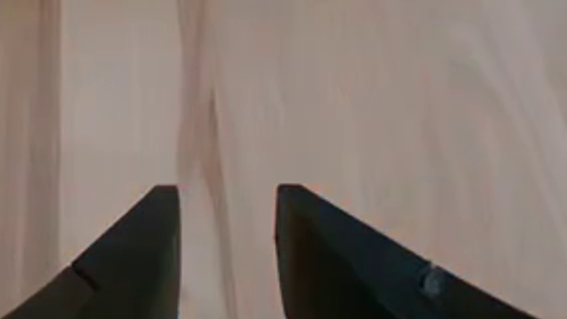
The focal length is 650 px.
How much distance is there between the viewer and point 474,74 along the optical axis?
25.1cm

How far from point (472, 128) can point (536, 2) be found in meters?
0.079

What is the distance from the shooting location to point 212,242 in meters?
0.181

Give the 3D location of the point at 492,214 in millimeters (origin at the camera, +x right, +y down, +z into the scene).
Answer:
(66, 17, 229)

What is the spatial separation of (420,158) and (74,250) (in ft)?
0.386

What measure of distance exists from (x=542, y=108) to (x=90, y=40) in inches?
6.64

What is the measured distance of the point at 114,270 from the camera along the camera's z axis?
0.072 meters

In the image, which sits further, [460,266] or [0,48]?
[460,266]

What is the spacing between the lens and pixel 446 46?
0.250 meters

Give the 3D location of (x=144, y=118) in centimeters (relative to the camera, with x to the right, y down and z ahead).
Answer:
(-4.1, -1.2, 18.5)

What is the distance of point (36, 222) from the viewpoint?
160 mm

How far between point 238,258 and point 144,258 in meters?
0.107

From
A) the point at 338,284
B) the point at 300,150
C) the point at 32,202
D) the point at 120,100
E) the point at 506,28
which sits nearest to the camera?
the point at 338,284

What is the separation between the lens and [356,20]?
0.236 m

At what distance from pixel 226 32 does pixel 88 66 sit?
49 millimetres

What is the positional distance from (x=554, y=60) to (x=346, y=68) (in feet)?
0.317

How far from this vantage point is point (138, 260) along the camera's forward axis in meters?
0.075

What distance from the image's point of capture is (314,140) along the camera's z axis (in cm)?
20.8

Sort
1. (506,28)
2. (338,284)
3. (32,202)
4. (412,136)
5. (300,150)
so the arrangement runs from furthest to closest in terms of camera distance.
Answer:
(506,28) → (412,136) → (300,150) → (32,202) → (338,284)

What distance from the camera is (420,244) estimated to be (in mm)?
212

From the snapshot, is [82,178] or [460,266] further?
[460,266]

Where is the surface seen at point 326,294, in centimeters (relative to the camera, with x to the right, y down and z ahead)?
(0.5, 1.7, 8.5)

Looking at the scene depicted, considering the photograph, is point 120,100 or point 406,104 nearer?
point 120,100
